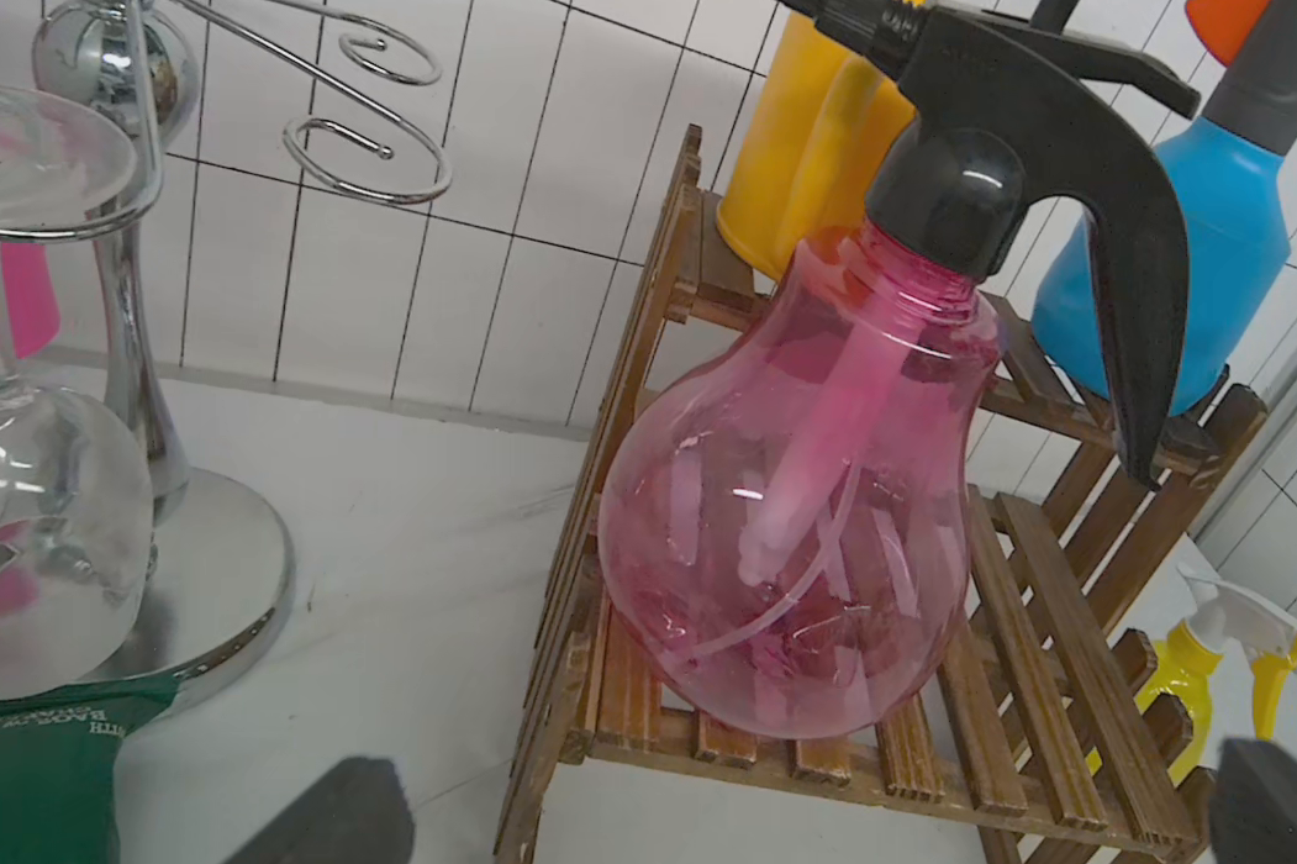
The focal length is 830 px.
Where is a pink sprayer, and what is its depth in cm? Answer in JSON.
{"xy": [786, 559], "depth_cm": 28.0}
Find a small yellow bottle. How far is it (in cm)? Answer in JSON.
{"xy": [1239, 615], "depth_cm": 48.6}
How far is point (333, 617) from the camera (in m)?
0.454
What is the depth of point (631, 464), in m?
0.298
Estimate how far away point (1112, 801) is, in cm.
36.9
